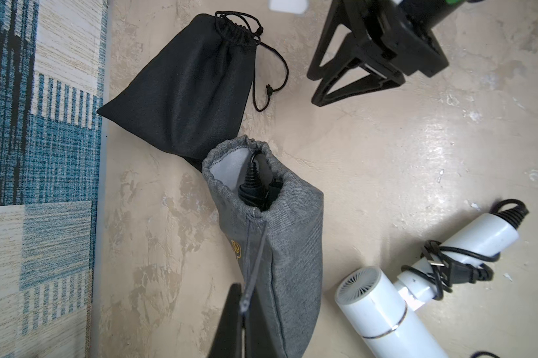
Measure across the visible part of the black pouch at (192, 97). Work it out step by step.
Physical span ≈ 24.7 cm
Endpoints: (147, 141), (262, 31)
Apparent span = √((262 - 147)² + (141 - 31)²) = 159 px
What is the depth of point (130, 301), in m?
0.41
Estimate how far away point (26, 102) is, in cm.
35.8
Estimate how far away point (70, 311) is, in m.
0.41
